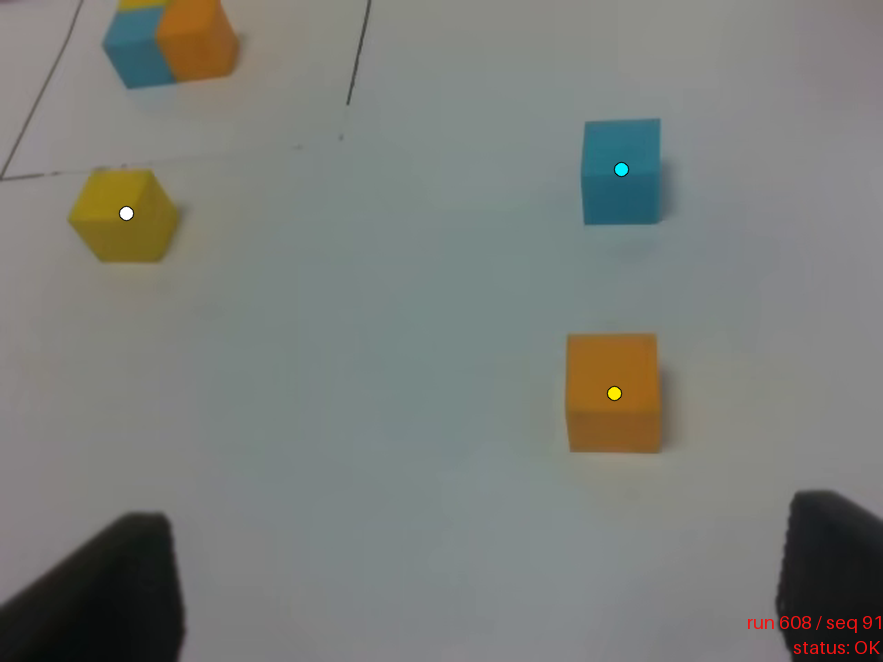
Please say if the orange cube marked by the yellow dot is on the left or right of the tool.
right
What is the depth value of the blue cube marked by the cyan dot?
17.1 inches
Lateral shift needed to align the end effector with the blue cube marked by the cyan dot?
right by 3.6 inches
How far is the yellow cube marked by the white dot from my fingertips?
16.7 inches
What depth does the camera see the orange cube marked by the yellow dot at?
14.1 inches
